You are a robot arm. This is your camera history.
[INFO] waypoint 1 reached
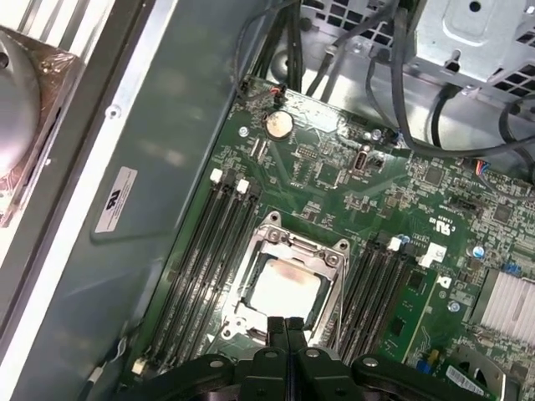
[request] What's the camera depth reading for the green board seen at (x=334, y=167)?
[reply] About 25.2cm.
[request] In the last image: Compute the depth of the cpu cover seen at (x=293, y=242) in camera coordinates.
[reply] About 24.4cm.
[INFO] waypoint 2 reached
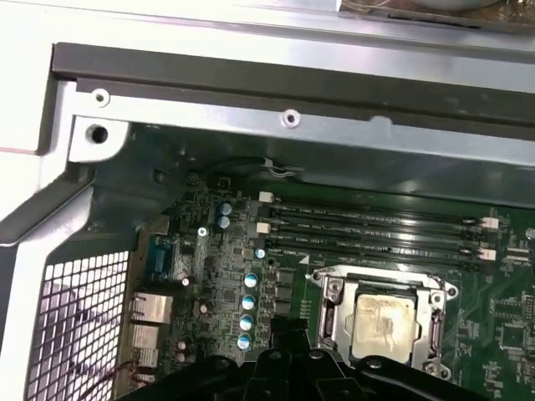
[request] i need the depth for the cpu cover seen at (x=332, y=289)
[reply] About 22.2cm.
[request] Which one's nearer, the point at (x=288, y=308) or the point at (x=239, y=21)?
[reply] The point at (x=288, y=308).
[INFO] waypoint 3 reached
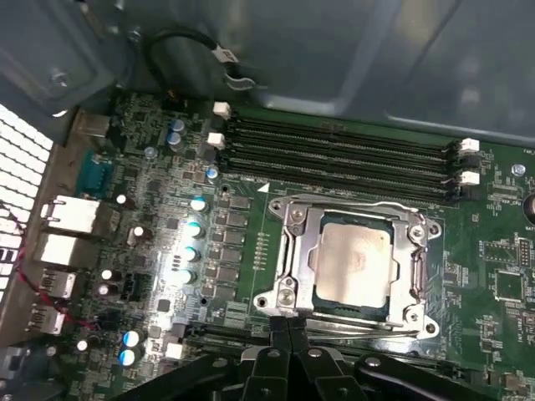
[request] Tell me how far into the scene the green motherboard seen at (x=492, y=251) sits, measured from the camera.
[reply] About 19.3cm.
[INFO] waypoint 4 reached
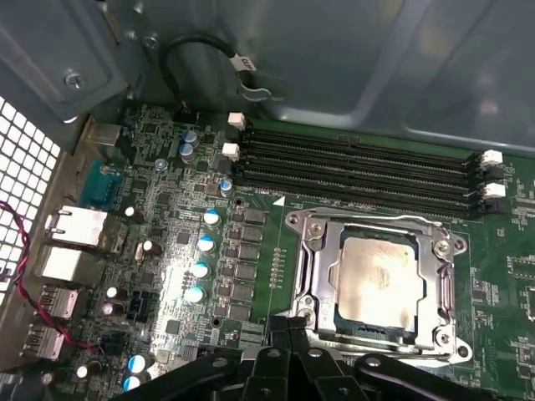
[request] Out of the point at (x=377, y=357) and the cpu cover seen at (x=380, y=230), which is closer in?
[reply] The point at (x=377, y=357).
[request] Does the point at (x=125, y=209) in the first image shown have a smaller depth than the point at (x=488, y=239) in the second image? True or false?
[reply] True.
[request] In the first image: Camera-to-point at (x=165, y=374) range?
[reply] About 9.5cm.
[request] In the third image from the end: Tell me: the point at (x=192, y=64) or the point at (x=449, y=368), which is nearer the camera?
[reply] The point at (x=192, y=64).
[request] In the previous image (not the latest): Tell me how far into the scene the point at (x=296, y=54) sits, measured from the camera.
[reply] About 16.8cm.
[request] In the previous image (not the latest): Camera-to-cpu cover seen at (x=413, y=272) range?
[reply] About 18.4cm.
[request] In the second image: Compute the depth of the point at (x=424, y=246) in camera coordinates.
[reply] About 22.8cm.
